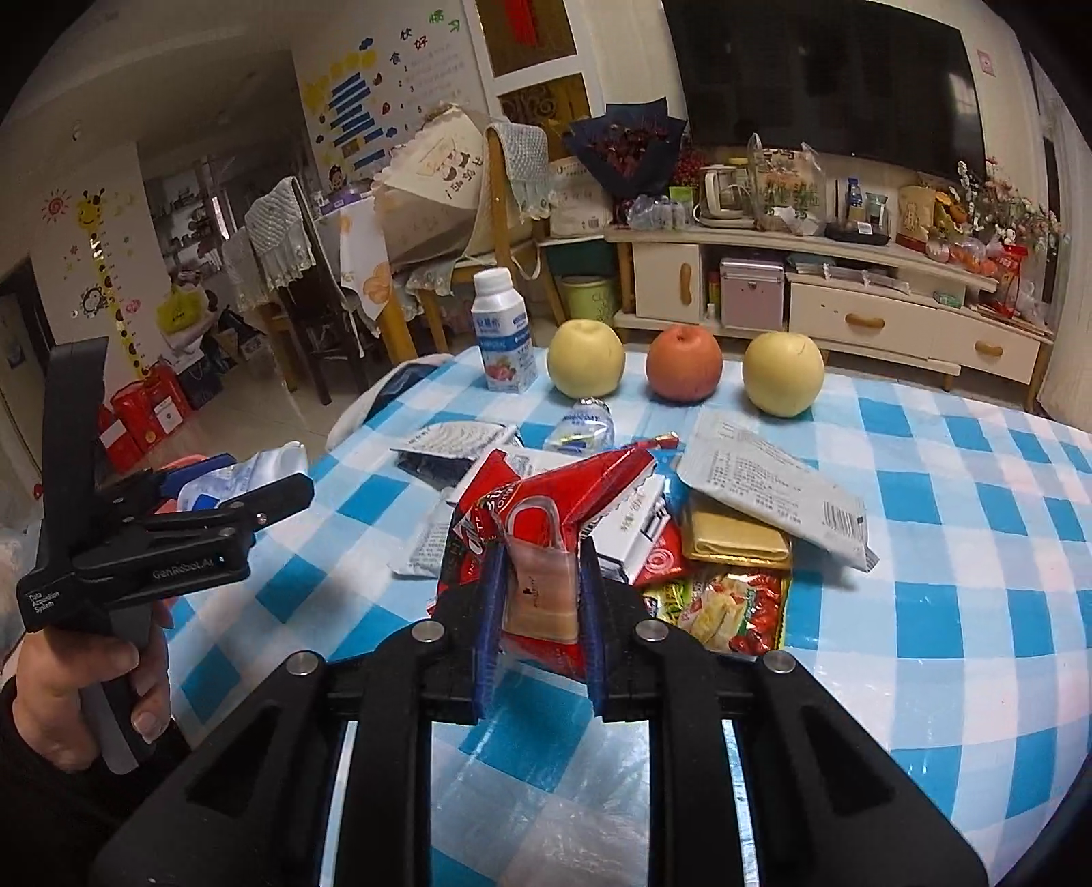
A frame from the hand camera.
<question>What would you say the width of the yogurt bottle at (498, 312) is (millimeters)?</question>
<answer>Around 57 millimeters.</answer>
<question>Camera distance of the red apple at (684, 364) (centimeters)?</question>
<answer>Around 36 centimeters.</answer>
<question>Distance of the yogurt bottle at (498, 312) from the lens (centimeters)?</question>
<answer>Around 41 centimeters.</answer>
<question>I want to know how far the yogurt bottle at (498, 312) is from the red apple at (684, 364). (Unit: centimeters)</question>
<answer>Around 19 centimeters.</answer>
